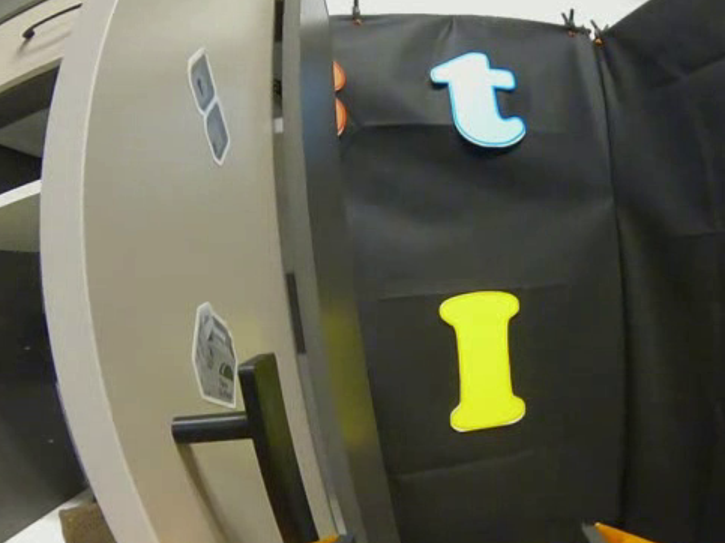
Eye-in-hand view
(1) As seen in the photo, which lies farther from the camera: point (535, 389) or point (294, 243)?
Solution: The more distant is point (535, 389).
(2) I'd like the distance from the camera to point (587, 465). [centimetres]
Solution: 95.1 centimetres from the camera.
(3) what depth is point (487, 422) at
[centimetres]
Solution: Maybe 95.8 centimetres.
(4) Measure how far point (487, 422) and point (569, 200) are from each other. [centimetres]
Solution: 59.7 centimetres or so.
(5) depth of point (569, 200)
[centimetres]
Solution: Maybe 101.2 centimetres.
(6) What distance is point (563, 384) from the camera at? [centimetres]
Solution: Approximately 97.0 centimetres.
